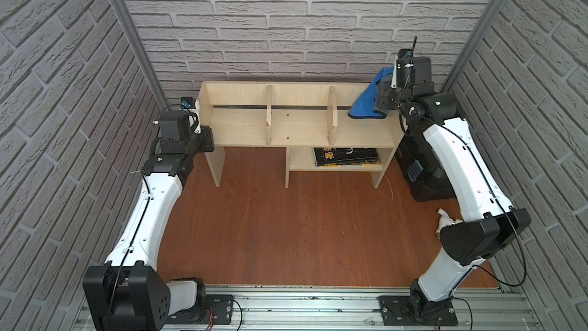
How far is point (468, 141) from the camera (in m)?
0.494
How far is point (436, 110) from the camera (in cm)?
51.5
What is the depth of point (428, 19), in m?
0.937
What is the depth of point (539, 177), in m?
0.730
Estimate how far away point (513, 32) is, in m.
0.821
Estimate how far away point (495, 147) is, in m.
0.886
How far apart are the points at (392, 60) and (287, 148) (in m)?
0.576
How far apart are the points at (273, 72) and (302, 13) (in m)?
0.260
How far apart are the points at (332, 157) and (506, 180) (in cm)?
52.9
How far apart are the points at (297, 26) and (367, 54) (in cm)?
29.0
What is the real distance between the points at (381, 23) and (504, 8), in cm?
36.8
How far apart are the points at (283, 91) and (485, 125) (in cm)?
69.9
